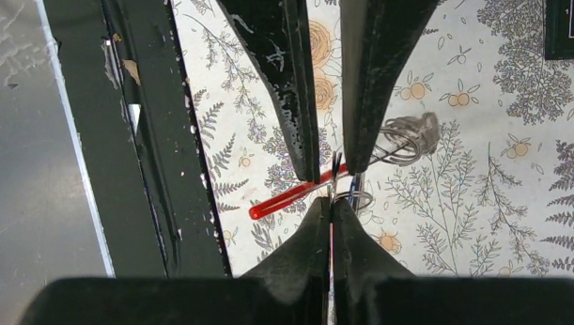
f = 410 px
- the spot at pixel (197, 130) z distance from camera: 381mm
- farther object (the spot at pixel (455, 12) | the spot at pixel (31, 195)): the spot at pixel (31, 195)
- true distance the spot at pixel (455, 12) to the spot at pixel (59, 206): 414mm
